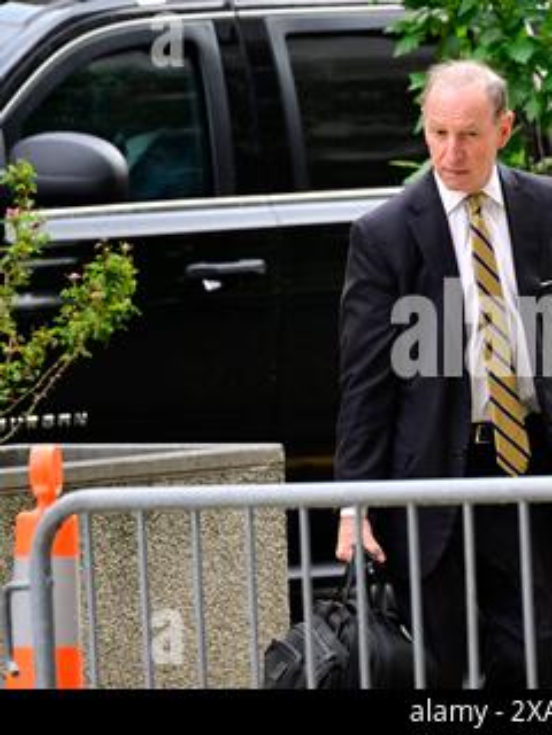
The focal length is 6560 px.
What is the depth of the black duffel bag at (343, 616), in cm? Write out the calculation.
Opposite edges: (264, 653), (413, 652)
Real size ≈ 31.7 cm
Apparent size = √((413 - 264)² + (653 - 652)²) = 149 px
Distance = focal length × real size / apparent size = 6560 × 31.7 / 149 = 1395.7 cm
